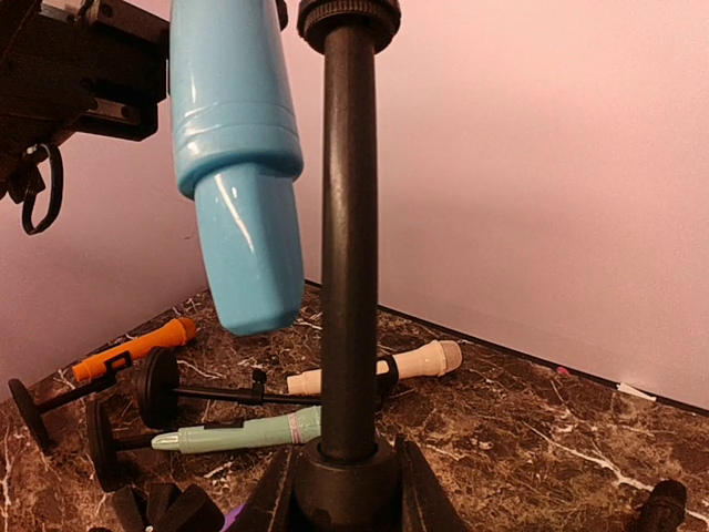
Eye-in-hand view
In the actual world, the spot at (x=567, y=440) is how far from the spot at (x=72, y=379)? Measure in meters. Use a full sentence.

A string stretched from the spot at (x=567, y=440) to the spot at (x=72, y=379) would measure 0.78 meters.

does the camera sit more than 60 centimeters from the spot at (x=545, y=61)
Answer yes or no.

no

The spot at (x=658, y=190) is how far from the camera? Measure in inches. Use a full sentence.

Looking through the camera, the spot at (x=658, y=190) is about 13 inches away.

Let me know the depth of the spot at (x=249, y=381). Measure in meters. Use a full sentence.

The estimated depth of the spot at (x=249, y=381) from the camera is 0.53 meters.

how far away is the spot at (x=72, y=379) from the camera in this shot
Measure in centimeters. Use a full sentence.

From the viewpoint of this photo, the spot at (x=72, y=379) is 55 centimeters away.

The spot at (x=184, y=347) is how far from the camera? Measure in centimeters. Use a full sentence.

The depth of the spot at (x=184, y=347) is 62 centimeters.

